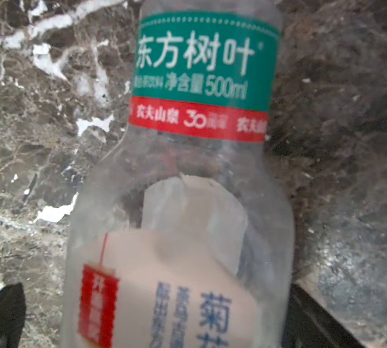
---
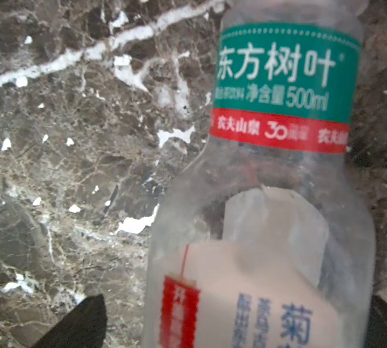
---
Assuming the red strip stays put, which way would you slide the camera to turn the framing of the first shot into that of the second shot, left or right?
left
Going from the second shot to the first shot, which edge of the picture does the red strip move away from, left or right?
right
